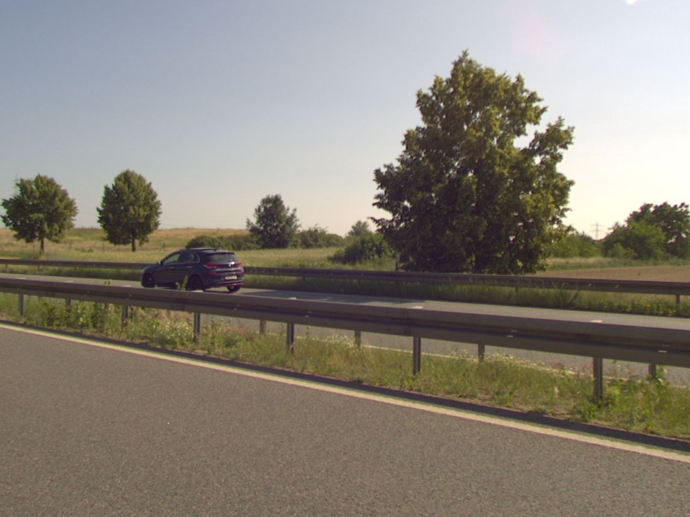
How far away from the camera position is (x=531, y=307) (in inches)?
676

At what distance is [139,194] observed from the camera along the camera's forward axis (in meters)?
67.0

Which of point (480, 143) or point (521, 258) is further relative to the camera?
point (521, 258)

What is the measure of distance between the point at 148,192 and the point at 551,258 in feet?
180

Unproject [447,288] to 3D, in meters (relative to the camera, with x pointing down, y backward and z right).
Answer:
(0.85, -19.13, 3.00)

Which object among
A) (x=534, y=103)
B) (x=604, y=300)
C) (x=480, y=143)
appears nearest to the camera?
(x=604, y=300)

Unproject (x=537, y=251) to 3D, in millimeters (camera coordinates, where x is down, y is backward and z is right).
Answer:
(-227, -21883, 6432)

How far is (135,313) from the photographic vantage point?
11881 mm

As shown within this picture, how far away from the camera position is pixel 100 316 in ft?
38.8

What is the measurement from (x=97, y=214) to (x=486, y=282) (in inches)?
2291

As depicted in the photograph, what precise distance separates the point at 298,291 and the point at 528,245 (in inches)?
312

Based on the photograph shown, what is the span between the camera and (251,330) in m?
13.5

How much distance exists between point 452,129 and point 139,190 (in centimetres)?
5166

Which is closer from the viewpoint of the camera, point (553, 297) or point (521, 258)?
point (553, 297)

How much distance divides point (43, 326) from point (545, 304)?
39.2ft

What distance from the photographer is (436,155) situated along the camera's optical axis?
22.5 metres

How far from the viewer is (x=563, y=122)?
21334 mm

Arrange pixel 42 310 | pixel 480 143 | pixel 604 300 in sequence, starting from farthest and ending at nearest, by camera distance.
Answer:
pixel 480 143 > pixel 604 300 > pixel 42 310

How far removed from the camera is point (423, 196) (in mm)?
22071

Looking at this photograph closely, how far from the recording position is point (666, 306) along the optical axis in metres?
15.8

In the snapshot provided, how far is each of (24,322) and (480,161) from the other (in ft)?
52.7

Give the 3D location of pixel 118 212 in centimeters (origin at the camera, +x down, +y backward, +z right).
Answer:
(-457, -6544, -2316)

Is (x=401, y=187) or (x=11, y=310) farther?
(x=401, y=187)
